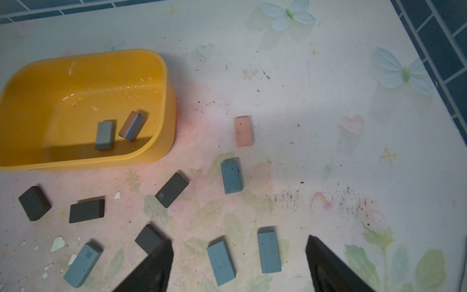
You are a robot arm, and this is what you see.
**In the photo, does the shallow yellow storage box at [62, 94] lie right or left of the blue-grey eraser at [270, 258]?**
left

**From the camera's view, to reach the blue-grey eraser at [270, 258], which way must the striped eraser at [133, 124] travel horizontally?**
right

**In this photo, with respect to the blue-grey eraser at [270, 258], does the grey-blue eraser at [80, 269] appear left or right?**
left

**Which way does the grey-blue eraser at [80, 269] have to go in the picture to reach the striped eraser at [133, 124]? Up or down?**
up

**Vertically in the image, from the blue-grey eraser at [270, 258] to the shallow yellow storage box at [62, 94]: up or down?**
up

